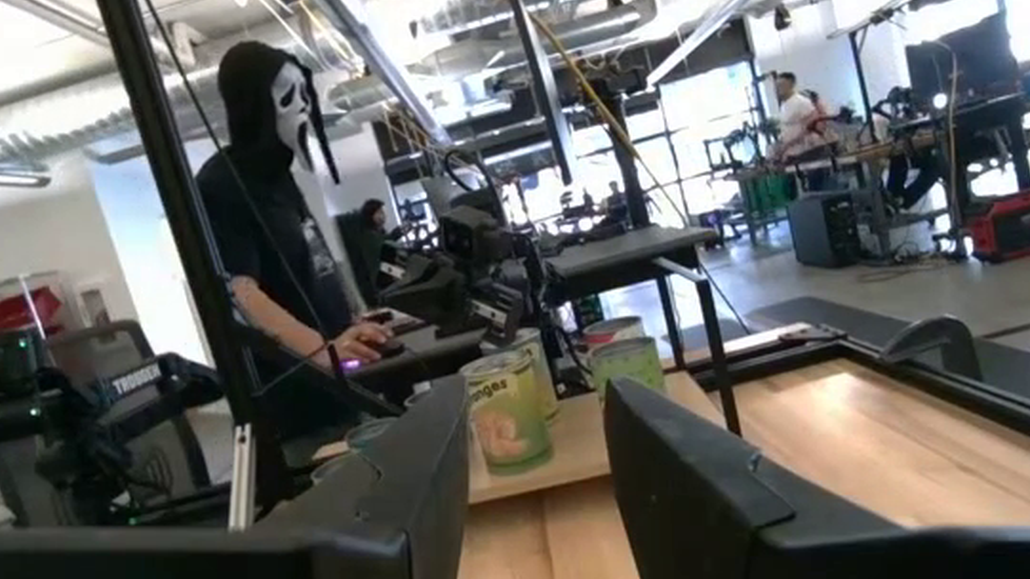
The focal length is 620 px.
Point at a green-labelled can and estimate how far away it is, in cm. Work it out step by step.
Position in the image: (629, 357)
Endpoints: (592, 375), (660, 362)
Apparent size = sqrt((660 - 592)**2 + (375 - 362)**2) = 69 px
True size ~ 6.1 cm
Distance from the camera = focal length * true size / apparent size = 620 * 6.1 / 69 = 54.8 cm
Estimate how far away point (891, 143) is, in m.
4.244
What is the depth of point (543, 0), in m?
4.367
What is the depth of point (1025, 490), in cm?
42.0
